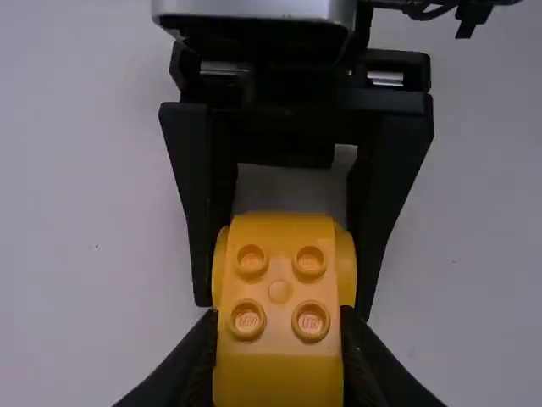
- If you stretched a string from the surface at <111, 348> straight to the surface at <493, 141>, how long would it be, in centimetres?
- 23.7 centimetres
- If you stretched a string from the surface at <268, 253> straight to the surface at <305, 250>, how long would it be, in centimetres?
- 1.0 centimetres
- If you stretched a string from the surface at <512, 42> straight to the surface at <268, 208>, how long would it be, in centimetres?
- 25.6 centimetres
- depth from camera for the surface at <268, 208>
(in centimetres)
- 17.6 centimetres
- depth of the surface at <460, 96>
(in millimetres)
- 230 millimetres
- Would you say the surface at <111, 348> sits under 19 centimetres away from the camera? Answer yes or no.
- yes
